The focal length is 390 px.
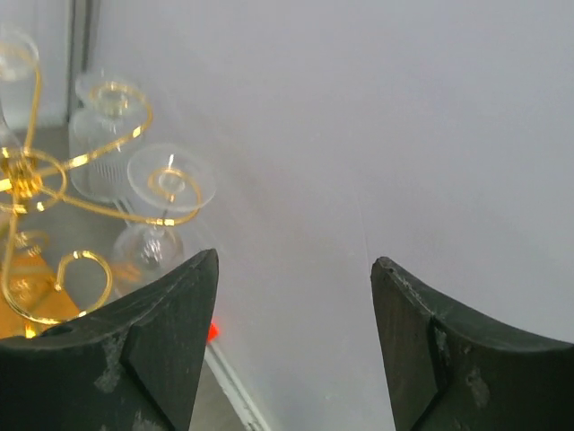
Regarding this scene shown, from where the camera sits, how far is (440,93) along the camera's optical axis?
0.911ft

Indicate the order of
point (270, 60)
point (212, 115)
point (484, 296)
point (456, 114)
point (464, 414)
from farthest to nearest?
1. point (212, 115)
2. point (270, 60)
3. point (484, 296)
4. point (456, 114)
5. point (464, 414)

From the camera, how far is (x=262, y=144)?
16.92 inches

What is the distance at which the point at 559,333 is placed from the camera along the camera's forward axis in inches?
10.49

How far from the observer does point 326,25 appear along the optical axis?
0.329 meters

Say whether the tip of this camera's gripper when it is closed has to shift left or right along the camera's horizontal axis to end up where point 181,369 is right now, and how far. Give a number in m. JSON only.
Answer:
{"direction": "left", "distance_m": 0.031}

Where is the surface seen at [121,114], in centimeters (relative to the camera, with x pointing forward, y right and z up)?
(33.8, -14.2, 8.7)

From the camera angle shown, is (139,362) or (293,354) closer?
(139,362)

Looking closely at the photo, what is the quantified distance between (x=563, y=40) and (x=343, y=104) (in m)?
0.165

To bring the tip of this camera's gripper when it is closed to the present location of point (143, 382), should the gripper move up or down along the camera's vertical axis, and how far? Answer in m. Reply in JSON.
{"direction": "down", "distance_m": 0.017}

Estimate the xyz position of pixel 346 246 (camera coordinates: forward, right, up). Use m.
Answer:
(0.387, 0.060, -0.031)

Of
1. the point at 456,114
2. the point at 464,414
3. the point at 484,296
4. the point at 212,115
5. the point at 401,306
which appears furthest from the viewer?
the point at 212,115

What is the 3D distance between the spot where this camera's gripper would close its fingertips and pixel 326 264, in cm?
26.9

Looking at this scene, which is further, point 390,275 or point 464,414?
point 390,275

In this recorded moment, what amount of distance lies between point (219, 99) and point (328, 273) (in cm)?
23.8

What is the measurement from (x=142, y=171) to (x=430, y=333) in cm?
26.8

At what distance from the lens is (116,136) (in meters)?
0.361

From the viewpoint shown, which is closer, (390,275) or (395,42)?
(390,275)

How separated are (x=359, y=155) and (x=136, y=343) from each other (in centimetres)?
29.4

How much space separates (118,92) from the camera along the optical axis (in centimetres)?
34.3

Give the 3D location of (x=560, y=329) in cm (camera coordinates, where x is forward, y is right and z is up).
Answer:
(26.5, 19.4, -8.1)

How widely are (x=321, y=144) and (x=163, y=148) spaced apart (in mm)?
144

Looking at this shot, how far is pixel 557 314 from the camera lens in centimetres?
26.4

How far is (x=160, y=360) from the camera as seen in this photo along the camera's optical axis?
9.0 cm

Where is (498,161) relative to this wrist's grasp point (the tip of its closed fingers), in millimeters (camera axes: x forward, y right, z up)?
(114, 145, 55)

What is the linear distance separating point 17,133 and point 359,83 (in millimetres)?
617

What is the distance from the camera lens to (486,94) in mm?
256
